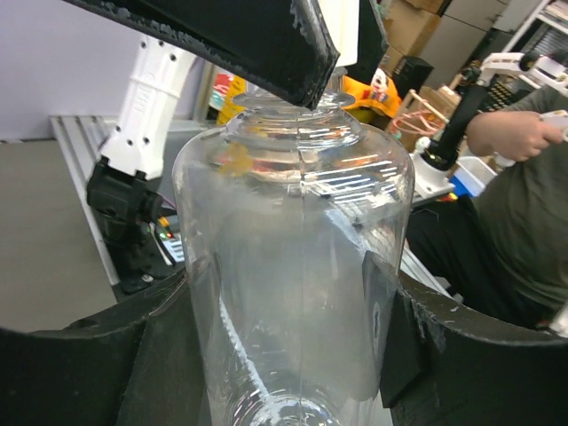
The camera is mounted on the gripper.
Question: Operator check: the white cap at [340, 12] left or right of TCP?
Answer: right

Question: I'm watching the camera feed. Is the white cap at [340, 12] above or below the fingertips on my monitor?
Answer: above

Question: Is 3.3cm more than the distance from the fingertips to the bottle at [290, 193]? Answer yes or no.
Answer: no

